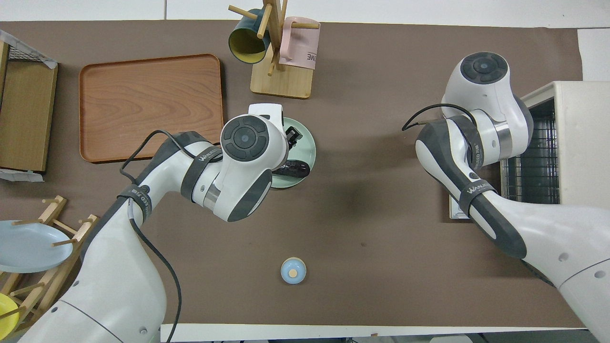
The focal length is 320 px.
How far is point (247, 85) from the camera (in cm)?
87.5
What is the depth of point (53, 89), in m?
0.860
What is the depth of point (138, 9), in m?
0.890
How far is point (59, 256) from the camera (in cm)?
76.1
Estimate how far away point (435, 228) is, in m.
0.842
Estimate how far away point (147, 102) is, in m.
0.859
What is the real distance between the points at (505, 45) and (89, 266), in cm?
104.7
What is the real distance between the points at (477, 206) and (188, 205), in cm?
67.0
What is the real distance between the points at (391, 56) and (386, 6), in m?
0.141
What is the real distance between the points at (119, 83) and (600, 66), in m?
1.299
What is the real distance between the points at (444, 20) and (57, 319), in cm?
101.8
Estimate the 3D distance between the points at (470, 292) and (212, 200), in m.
0.697
